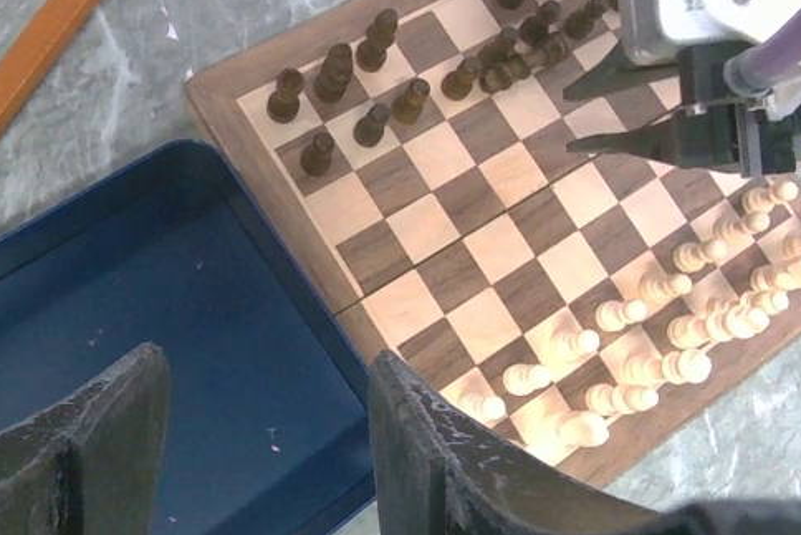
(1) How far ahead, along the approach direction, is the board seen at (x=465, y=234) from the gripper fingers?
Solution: 17.4cm more.
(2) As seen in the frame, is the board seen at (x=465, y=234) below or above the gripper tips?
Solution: In the frame, the board seen at (x=465, y=234) is above the gripper tips.
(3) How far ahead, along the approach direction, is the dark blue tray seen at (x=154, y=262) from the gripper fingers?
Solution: 15.8cm more.
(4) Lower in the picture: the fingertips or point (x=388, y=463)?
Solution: Point (x=388, y=463) is lower in the picture.
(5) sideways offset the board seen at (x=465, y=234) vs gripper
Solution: Looks like 9.3cm to the right.
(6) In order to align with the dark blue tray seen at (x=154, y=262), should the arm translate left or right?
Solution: Left, as far as I can tell.
